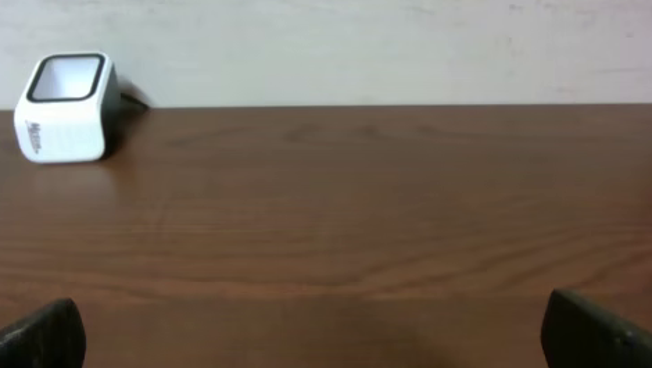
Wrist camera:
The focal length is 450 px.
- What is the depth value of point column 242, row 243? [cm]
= 37.1
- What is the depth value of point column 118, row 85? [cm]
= 58.4
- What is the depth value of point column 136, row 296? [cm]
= 31.7
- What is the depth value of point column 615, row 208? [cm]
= 42.3
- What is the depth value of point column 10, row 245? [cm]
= 36.1
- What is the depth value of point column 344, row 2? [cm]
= 54.8
